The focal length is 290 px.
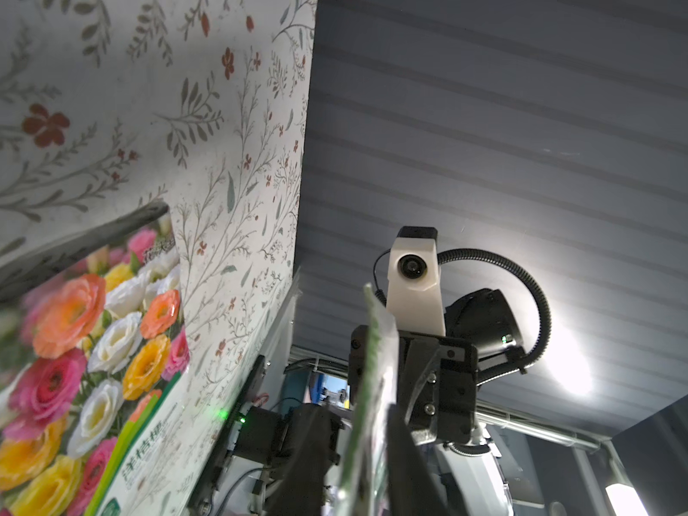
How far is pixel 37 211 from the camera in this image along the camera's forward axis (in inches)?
4.23

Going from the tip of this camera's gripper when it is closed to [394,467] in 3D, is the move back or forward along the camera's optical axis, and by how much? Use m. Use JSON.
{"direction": "back", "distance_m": 0.027}

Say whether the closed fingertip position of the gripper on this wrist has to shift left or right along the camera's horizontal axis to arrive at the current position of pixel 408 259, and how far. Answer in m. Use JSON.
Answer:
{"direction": "right", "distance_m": 0.045}

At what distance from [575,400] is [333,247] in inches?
28.00

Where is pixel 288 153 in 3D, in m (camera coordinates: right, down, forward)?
(-0.071, -0.126, 0.375)

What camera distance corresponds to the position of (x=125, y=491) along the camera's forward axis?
0.648 feet

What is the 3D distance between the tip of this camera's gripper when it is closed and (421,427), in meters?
0.148

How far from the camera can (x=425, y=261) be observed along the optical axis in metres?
0.204

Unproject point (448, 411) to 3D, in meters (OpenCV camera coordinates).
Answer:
(0.082, 0.112, 0.225)

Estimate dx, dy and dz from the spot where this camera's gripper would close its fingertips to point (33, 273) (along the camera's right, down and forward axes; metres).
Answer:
(-0.119, -0.045, 0.016)

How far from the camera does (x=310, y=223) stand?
0.579 m

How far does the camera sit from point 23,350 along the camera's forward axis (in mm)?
108

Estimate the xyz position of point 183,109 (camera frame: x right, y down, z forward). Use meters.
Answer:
(-0.092, -0.080, 0.168)

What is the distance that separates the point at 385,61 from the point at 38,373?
46.0cm

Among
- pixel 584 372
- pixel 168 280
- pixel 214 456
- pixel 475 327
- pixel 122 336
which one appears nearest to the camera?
pixel 122 336

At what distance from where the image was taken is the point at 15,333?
4.08 inches

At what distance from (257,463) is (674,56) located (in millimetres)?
736

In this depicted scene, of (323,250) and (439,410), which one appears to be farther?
(323,250)

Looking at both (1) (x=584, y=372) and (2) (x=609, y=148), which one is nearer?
(2) (x=609, y=148)

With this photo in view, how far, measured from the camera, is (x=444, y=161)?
46.6 cm

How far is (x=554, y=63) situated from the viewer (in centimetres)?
37.6

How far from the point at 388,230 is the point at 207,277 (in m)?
0.372

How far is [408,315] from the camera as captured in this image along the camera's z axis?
0.225 metres

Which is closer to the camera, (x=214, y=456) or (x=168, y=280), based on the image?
(x=168, y=280)

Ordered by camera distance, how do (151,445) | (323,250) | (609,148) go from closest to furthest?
(151,445), (609,148), (323,250)

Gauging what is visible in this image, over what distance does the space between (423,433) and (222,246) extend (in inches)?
8.52

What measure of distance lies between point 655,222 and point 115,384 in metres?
0.706
